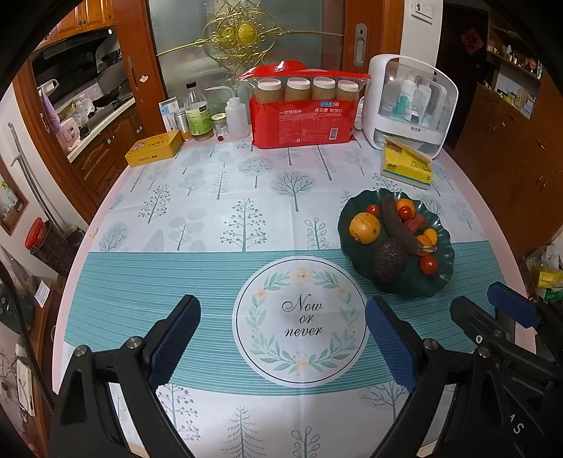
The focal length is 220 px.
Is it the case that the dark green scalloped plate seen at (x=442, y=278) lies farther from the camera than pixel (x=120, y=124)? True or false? False
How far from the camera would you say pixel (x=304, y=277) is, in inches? About 13.1in
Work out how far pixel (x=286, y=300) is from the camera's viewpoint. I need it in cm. About 31.1cm
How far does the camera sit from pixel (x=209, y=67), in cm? About 51.0cm
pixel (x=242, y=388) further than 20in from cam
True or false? False
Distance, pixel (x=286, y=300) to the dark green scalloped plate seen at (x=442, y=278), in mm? About 270mm
